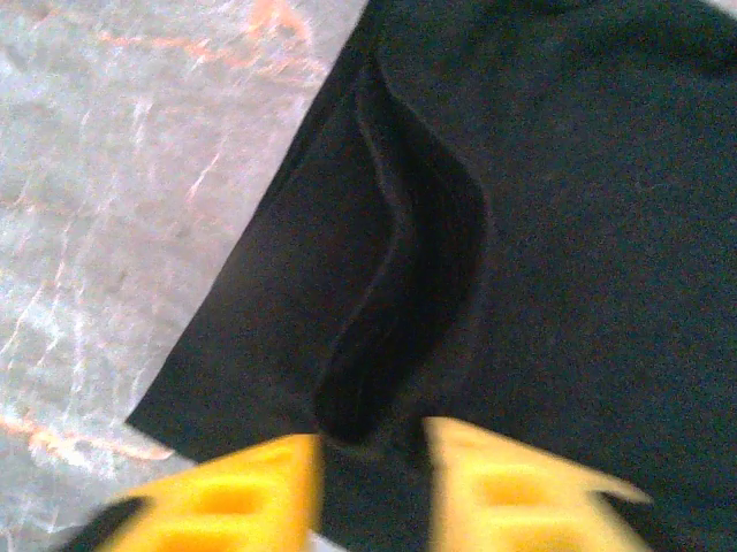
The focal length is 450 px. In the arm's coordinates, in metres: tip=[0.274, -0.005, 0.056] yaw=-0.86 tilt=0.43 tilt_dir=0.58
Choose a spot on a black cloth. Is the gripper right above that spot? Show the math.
Black cloth: at (487, 240)
Going straight down, the gripper lands at: (362, 392)
Gap right in the image ≈ 0.038 m
Gap up in the image ≈ 0.044 m
Image right, in the arm's axes = (cos(yaw), sin(yaw)) = (cos(-0.86), sin(-0.86)) = (0.652, -0.758)
Image up, in the arm's axes = (-sin(yaw), cos(yaw)) = (0.758, 0.652)
Move = gap right · image right + gap up · image up = 0.038 · (0.652, -0.758) + 0.044 · (0.758, 0.652) = (0.058, 0.000) m
New position = tip + move = (0.274, -0.005) + (0.058, 0.000) = (0.332, -0.005) m
Length of the move = √(0.058² + 0.000²) = 0.058 m
Lined up (within 0.02 m)? 0.058 ≥ 0.02, so no
